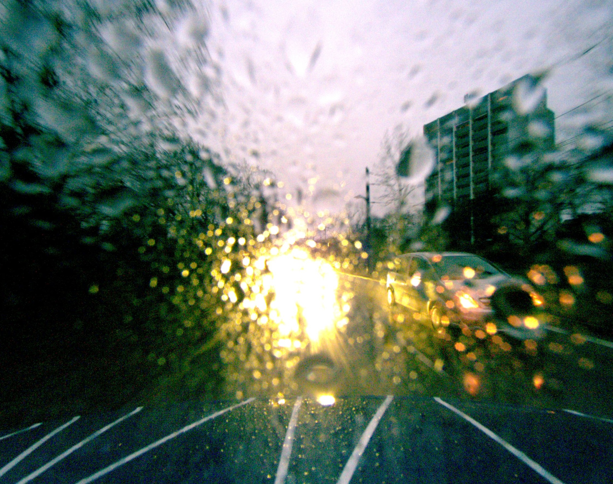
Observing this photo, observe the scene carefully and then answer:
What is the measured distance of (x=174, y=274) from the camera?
1194cm

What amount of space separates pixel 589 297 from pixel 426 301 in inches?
292

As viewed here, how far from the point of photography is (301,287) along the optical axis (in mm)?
14389

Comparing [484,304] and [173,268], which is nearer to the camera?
[484,304]

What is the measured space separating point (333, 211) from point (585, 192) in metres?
23.4

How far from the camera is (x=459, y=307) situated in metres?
5.36

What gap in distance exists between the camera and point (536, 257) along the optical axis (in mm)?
29481

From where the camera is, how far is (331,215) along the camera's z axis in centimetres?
3573

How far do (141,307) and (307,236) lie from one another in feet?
193

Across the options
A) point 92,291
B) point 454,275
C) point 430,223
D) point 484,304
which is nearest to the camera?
point 484,304

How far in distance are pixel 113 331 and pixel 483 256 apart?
4279cm

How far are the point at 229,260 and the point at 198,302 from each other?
49.8 ft

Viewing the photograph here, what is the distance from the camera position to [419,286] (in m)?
5.98

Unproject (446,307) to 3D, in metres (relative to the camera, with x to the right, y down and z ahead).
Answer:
(2.87, 1.34, 5.45)

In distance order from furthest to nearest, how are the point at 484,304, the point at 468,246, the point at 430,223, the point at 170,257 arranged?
the point at 430,223
the point at 468,246
the point at 170,257
the point at 484,304

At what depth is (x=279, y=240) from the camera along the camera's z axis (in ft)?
217

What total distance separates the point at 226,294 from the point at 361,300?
5.73 meters

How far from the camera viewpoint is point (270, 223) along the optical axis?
35332 millimetres

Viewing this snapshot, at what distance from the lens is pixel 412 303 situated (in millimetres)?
6165

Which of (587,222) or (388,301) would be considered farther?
(587,222)

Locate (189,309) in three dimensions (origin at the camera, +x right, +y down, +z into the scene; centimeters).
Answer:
(-351, 202, 781)

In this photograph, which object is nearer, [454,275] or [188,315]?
[454,275]

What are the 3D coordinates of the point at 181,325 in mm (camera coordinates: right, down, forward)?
(-2986, 1988, 6184)
